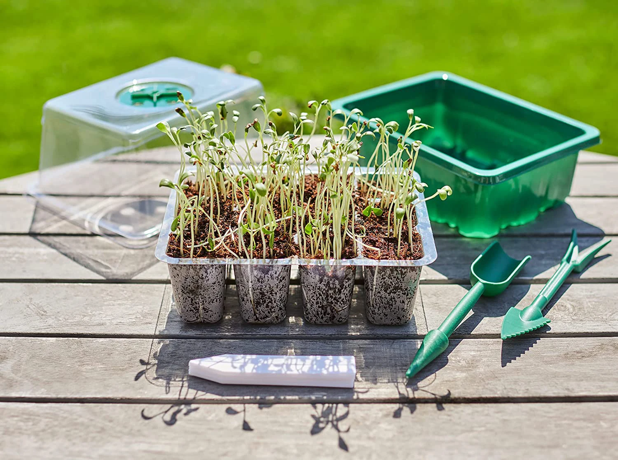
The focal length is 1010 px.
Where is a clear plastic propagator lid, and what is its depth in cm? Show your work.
Pixel: (125, 144)
Endpoints: (49, 210), (216, 69)
Apparent size = √((216 - 49)² + (210 - 69)²) = 219 px
Physical size ≈ 16.9 cm
Depth = focal length × physical size / apparent size = 1010 × 16.9 / 219 = 77.9 cm
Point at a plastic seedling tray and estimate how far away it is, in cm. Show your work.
Pixel: (313, 282)
Endpoints: (172, 282), (417, 282)
Apparent size = 417 - 172 = 245 px
Physical size ≈ 15.0 cm
Depth = focal length × physical size / apparent size = 1010 × 15.0 / 245 = 61.8 cm
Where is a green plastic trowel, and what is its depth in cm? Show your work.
Pixel: (483, 284)
Endpoints: (406, 376), (506, 256)
Apparent size = √((506 - 406)² + (376 - 256)²) = 156 px
Physical size ≈ 10.2 cm
Depth = focal length × physical size / apparent size = 1010 × 10.2 / 156 = 66.0 cm
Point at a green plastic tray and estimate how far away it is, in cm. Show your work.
Pixel: (481, 149)
Endpoints: (338, 99), (570, 188)
Apparent size = √((570 - 338)² + (188 - 99)²) = 248 px
Physical size ≈ 19.4 cm
Depth = focal length × physical size / apparent size = 1010 × 19.4 / 248 = 79.0 cm
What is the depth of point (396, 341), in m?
0.617
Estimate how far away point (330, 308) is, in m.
0.623
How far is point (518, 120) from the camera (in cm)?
80.0
